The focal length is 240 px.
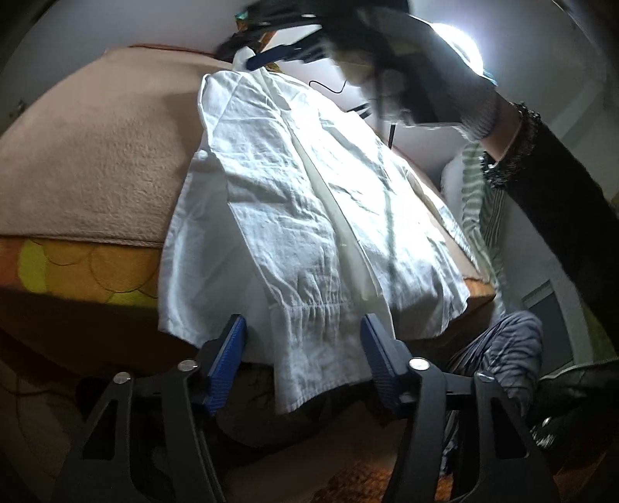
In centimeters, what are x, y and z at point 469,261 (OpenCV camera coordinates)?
(42.1, 1.6, 50.5)

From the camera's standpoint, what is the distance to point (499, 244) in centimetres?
104.2

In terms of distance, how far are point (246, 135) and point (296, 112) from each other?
15.6cm

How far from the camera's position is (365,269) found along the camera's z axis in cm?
17.0

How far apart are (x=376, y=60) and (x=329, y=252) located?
0.152 metres

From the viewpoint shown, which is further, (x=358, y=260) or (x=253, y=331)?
(x=358, y=260)

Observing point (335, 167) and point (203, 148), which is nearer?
point (203, 148)

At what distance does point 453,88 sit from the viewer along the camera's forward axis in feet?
0.381

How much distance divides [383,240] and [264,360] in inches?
7.00

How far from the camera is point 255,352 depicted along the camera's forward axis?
0.113 metres

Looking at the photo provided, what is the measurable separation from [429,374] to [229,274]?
109 mm

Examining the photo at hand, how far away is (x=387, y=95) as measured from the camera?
0.142m

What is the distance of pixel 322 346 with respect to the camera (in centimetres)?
13.7

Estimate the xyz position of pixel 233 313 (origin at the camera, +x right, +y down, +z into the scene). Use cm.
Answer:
(-3.8, 3.1, 11.9)

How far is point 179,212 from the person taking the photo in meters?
0.129

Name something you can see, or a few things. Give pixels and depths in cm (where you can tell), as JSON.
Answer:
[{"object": "white garment", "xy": [309, 216], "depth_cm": 17.0}, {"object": "tan blanket", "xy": [96, 163]}]

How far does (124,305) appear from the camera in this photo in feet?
0.300

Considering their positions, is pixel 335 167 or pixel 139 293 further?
pixel 335 167
